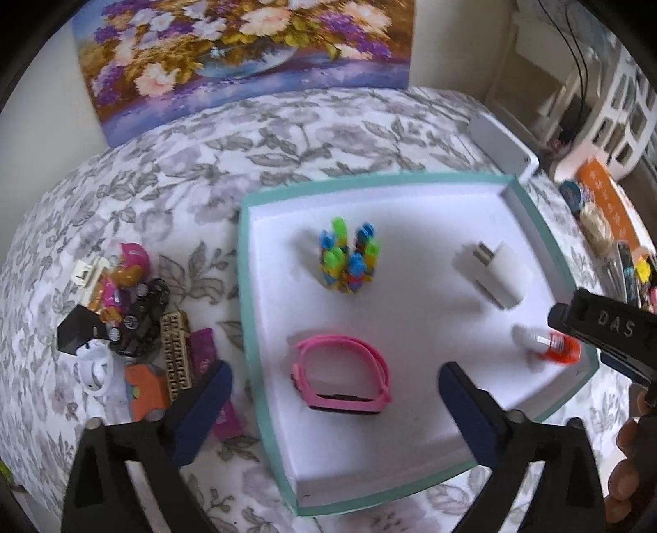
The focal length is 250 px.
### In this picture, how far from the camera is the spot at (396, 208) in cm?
Around 21.8 centimetres.

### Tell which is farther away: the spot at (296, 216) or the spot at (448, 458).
The spot at (296, 216).

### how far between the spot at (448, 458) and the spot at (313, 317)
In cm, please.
Around 14.5 centimetres.

